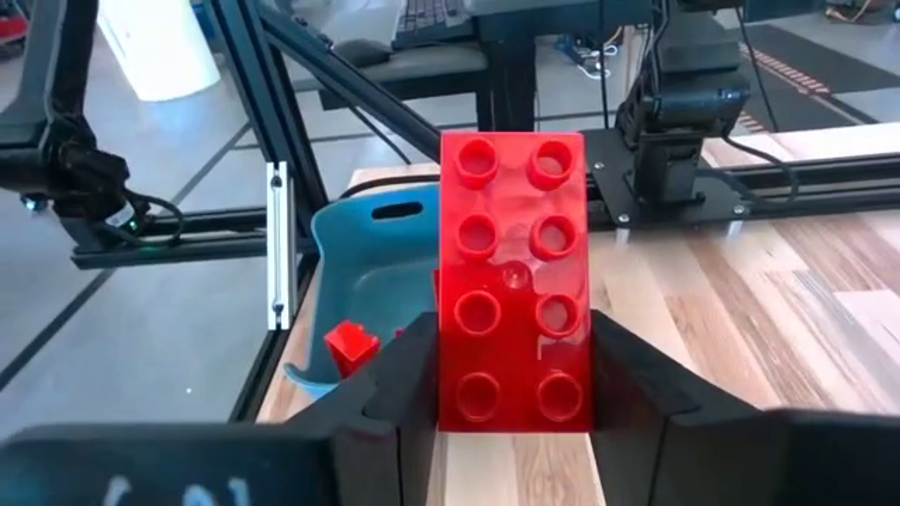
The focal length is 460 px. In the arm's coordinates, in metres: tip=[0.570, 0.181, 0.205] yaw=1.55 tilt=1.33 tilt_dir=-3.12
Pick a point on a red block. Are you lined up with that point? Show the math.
Red block: at (513, 281)
Spot straight below the gripper: (500, 332)
Error right in the image ≈ 0.004 m
Error up in the image ≈ -0.003 m
Image right, in the arm's axes = (cos(yaw), sin(yaw)) = (cos(1.55), sin(1.55)) = (0.021, 1.000)
Image up, in the arm's axes = (-sin(yaw), cos(yaw)) = (-1.000, 0.021)
Move = error right × image right + error up × image up = 0.004 × (0.021, 1.000) + (-0.003) × (-1.000, 0.021) = (0.003, 0.004) m
New position = tip + move = (0.570, 0.181) + (0.003, 0.004) = (0.573, 0.185) m
Length of the move = √(0.003² + 0.004²) = 0.005 m
Lined up (within 0.02 m)? 0.005 < 0.02, so yes
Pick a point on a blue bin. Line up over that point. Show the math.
Blue bin: at (369, 267)
Spot straight below the gripper: (500, 332)
Error right in the image ≈ -0.121 m
Error up in the image ≈ 0.271 m
Image right, in the arm's axes = (cos(yaw), sin(yaw)) = (cos(1.55), sin(1.55)) = (0.021, 1.000)
Image up, in the arm's axes = (-sin(yaw), cos(yaw)) = (-1.000, 0.021)
Move = error right × image right + error up × image up = -0.121 × (0.021, 1.000) + 0.271 × (-1.000, 0.021) = (-0.274, -0.115) m
New position = tip + move = (0.570, 0.181) + (-0.274, -0.115) = (0.296, 0.066) m
Length of the move = √((-0.274)² + (-0.115)²) = 0.297 m
Lined up already (within 0.02 m)? 0.297 ≥ 0.02, so no
